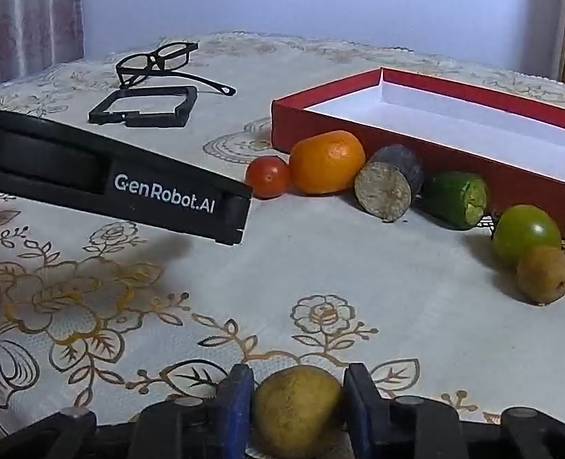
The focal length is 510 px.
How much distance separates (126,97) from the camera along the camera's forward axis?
0.512m

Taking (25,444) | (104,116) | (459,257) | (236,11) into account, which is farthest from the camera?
(236,11)

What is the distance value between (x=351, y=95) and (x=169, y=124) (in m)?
0.160

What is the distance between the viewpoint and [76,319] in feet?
0.657

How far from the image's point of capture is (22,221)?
0.274 m

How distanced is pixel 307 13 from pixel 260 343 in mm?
1060

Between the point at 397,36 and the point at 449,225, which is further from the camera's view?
the point at 397,36

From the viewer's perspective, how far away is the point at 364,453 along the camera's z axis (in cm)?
9.5

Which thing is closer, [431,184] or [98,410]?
[98,410]

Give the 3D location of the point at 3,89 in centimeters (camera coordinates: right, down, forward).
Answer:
(-36.4, -18.6, 59.0)

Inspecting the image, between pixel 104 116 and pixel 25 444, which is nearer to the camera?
pixel 25 444

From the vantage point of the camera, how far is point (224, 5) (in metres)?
1.160

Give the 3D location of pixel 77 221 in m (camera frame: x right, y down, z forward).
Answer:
(-0.114, -0.005, 0.274)

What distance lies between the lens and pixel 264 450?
5.61 inches

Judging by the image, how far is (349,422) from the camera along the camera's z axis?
118mm

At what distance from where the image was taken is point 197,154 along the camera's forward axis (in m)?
0.358

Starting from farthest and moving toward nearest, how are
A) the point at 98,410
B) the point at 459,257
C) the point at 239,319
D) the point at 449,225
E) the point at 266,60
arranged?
the point at 266,60, the point at 449,225, the point at 459,257, the point at 239,319, the point at 98,410

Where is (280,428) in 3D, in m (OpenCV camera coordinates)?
(-0.001, 0.048, 0.120)

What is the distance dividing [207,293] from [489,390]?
122mm

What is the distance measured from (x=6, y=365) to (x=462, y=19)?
108.1cm

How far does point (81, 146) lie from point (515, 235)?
195 mm

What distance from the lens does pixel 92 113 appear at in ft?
1.427
